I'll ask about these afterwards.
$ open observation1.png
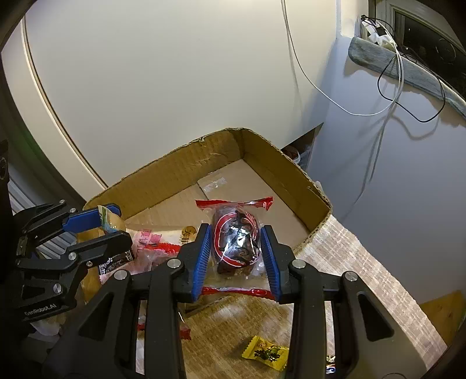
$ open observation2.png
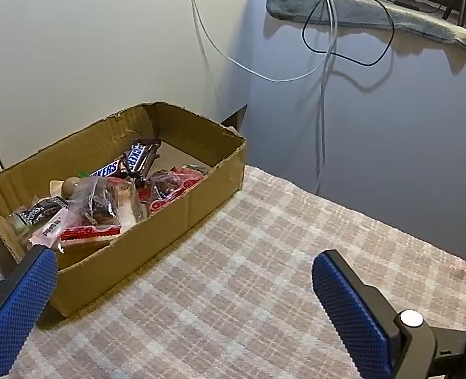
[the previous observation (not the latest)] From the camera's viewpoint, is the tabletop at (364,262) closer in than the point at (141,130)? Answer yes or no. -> Yes
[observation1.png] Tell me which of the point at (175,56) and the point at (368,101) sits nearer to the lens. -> The point at (175,56)
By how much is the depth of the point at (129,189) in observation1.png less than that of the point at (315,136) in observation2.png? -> 56.4 cm
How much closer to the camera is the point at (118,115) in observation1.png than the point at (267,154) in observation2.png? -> 70.1 cm
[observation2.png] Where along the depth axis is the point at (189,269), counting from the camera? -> 28.7 cm
